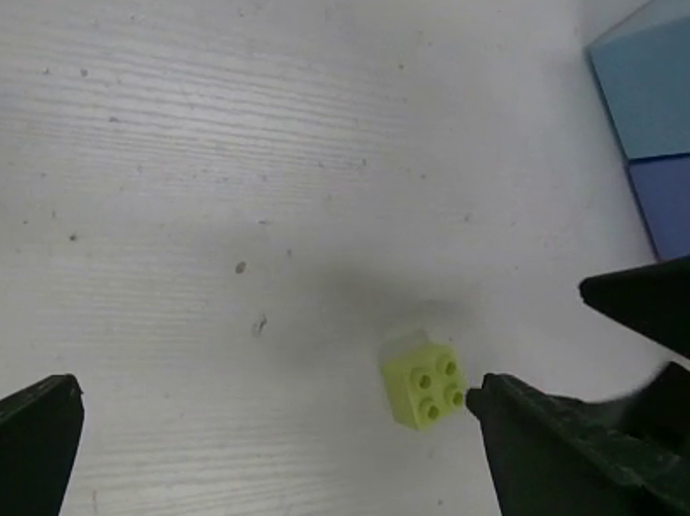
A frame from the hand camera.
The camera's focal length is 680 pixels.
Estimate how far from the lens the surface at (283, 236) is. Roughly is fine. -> 0.30 metres.
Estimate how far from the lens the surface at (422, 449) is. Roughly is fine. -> 0.34 metres.
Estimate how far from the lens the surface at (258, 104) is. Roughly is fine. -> 0.29 metres.
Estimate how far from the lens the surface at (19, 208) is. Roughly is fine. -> 0.24 metres.
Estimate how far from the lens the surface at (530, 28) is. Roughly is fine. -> 0.38 metres.
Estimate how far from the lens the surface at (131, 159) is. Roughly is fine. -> 0.27 metres.
